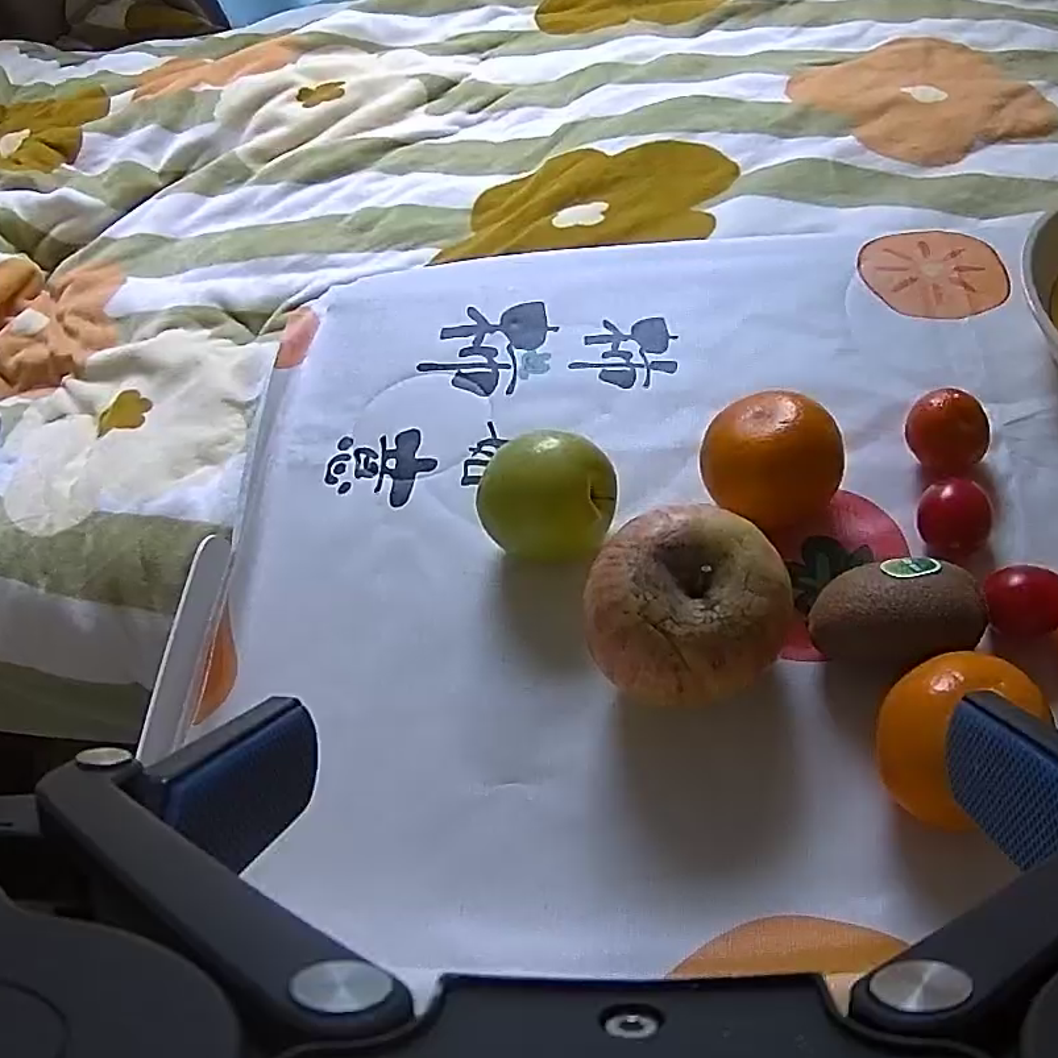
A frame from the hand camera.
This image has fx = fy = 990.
> in the frame, does the wrinkled apple sit left or right of the kiwi?
left
> Given a maximum jaw aperture of 5cm, is the wrinkled apple too wide to be grasped between the jaws?
yes
